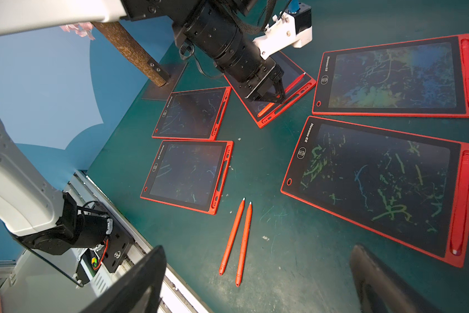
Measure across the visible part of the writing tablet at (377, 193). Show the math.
Actual span ≈ 14.4 cm
Opposite edges: (371, 230), (389, 130)
Span in pixels = √((389 − 371)² + (230 − 130)²) = 102 px
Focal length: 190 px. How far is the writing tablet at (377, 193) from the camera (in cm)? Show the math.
Depth = focal length × actual span / span in pixels = 190 × 14.4 / 102 = 26.8 cm
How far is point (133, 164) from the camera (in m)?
0.518
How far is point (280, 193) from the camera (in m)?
0.322
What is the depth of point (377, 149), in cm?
28.7
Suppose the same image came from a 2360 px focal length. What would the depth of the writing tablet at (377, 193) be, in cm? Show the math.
Depth = focal length × actual span / span in pixels = 2360 × 14.4 / 102 = 333.2 cm
